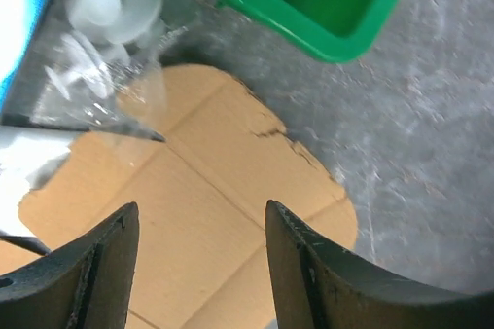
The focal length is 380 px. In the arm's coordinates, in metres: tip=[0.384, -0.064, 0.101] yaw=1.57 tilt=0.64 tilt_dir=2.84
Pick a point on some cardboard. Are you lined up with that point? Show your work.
Cardboard: pixel (201, 187)
Where the gripper would land if lowered vertically: (171, 161)
Gap right in the image ≈ 0.019 m
Gap up in the image ≈ -0.018 m
Image right, in the arm's axes = (cos(yaw), sin(yaw)) = (cos(1.57), sin(1.57)) = (0.001, 1.000)
Image up, in the arm's axes = (-sin(yaw), cos(yaw)) = (-1.000, 0.001)
Move = gap right × image right + gap up × image up = 0.019 × (0.001, 1.000) + (-0.018) × (-1.000, 0.001) = (0.018, 0.019) m
Target = tip + move = (0.384, -0.064) + (0.018, 0.019) = (0.402, -0.045) m
Distance to move = √(0.018² + 0.019²) = 0.026 m
Lined up (within 0.02 m)? 0.026 ≥ 0.02, so no
